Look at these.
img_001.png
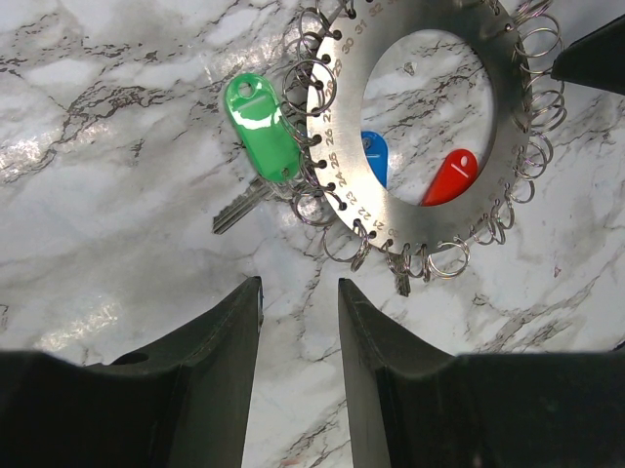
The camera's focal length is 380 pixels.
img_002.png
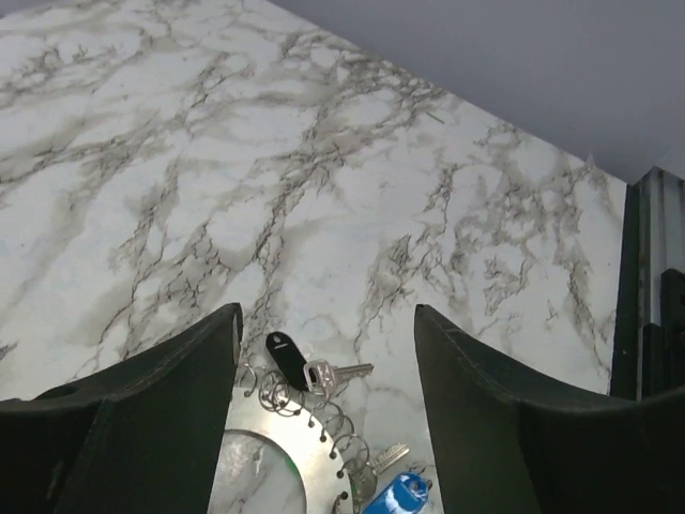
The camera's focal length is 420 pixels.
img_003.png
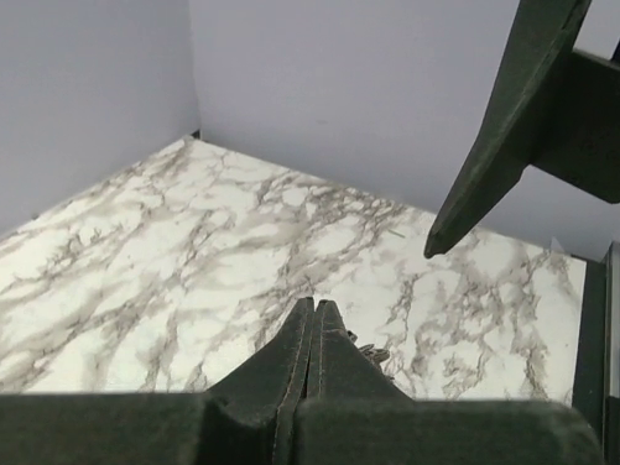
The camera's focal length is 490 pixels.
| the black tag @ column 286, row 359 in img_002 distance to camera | 28.6 centimetres |
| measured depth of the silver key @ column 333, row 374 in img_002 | 29.3 centimetres |
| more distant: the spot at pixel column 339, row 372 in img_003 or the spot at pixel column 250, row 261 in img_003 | The spot at pixel column 250, row 261 in img_003 |
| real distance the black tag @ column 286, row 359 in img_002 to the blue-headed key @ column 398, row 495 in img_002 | 10.9 centimetres |
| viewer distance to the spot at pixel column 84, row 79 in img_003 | 69.6 centimetres |
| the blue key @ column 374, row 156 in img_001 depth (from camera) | 18.7 centimetres |
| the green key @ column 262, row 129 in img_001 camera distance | 16.7 centimetres |
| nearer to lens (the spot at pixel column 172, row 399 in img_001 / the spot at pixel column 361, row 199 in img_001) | The spot at pixel column 172, row 399 in img_001 |
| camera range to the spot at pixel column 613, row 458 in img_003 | 42.4 centimetres |
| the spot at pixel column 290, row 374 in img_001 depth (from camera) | 21.2 centimetres |
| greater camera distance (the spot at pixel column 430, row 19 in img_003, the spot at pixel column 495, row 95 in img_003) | The spot at pixel column 430, row 19 in img_003 |
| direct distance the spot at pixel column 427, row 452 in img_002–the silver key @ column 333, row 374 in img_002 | 8.1 centimetres |
